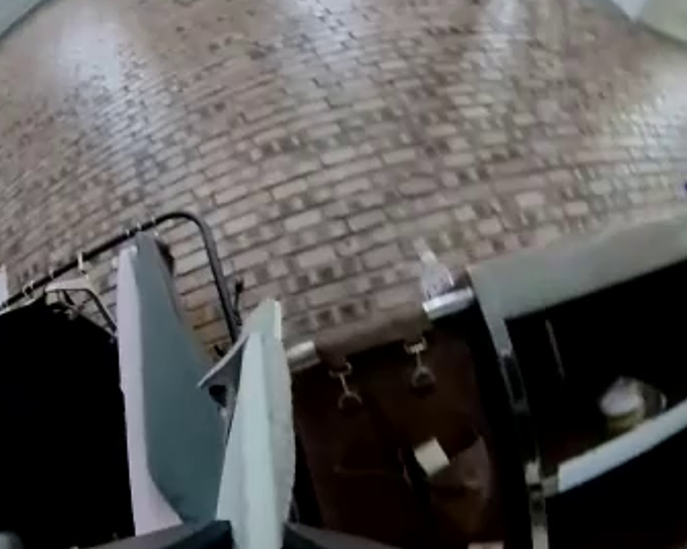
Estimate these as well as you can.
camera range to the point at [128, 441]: 34.0cm.
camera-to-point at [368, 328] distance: 41.3cm.
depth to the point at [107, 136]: 111.0cm.
